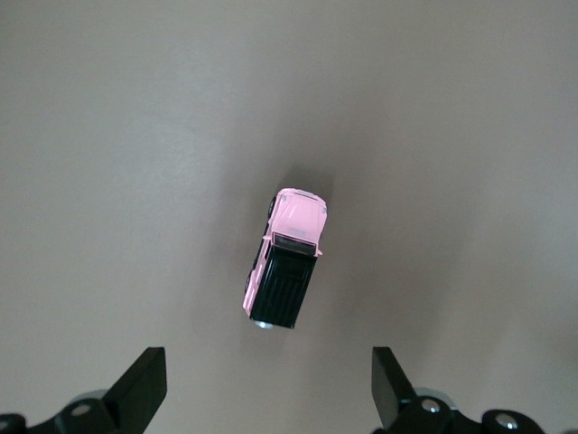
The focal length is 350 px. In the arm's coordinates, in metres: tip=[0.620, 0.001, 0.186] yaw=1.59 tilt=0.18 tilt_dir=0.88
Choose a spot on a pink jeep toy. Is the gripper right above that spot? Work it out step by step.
Pink jeep toy: at (277, 280)
Going straight down, the gripper lands at: (255, 244)
Offset right in the picture: about 0.017 m
Offset up in the picture: about -0.020 m
Picture right, in the arm's axes = (cos(yaw), sin(yaw)) = (cos(1.59), sin(1.59)) = (-0.019, 1.000)
Picture up, in the arm's axes = (-sin(yaw), cos(yaw)) = (-1.000, -0.019)
Move = offset right * picture right + offset up * picture up = 0.017 * (-0.019, 1.000) + (-0.020) * (-1.000, -0.019) = (0.020, 0.017) m
Goal = tip + move = (0.620, 0.001) + (0.020, 0.017) = (0.640, 0.018) m
Distance to move = sqrt(0.020^2 + 0.017^2) = 0.026 m
Lined up (within 0.02 m)? 0.026 >= 0.02, so no
